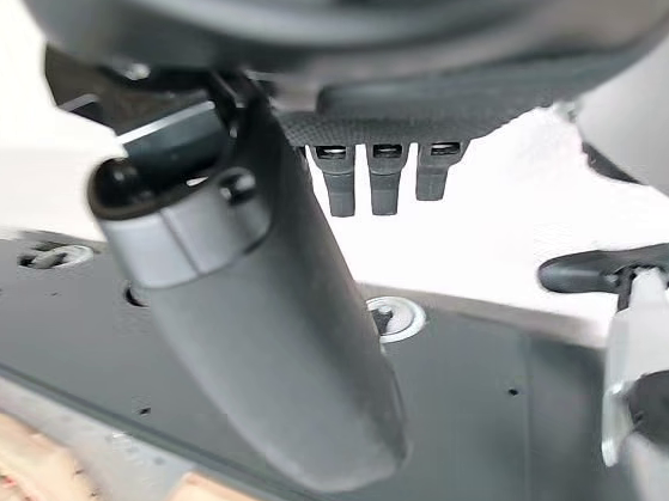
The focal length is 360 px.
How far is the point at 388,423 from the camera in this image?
0.291 ft

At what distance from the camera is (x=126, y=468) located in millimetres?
515

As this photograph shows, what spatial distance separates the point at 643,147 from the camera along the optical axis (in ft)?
0.655

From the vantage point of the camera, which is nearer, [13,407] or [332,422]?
[332,422]

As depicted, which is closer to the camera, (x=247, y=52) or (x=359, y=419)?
(x=247, y=52)

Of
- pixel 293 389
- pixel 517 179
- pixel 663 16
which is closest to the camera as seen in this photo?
pixel 663 16

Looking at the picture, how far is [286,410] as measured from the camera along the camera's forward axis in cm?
7.1

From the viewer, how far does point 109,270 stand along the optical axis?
898 millimetres

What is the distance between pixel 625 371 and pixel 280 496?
1.263ft

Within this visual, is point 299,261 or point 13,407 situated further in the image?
point 13,407

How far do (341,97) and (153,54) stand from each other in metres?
0.028

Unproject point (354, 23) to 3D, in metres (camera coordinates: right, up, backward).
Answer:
(0.002, 0.028, -0.044)

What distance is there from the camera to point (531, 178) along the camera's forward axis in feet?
1.698

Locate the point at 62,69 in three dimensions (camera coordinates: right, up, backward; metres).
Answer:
(-0.041, 0.027, -0.054)

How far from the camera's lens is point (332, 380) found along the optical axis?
2.87 inches

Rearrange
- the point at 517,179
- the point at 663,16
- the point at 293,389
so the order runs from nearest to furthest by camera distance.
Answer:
the point at 663,16, the point at 293,389, the point at 517,179

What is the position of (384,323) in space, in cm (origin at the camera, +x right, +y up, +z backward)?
(9.0, -13.2, -64.5)

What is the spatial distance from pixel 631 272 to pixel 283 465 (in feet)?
2.020

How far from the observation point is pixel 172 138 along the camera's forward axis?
54 mm

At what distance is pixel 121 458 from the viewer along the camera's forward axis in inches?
19.92

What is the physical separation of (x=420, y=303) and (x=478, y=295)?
0.104 metres

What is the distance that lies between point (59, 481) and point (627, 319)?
85.7cm

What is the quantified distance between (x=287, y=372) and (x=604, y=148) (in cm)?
24.8
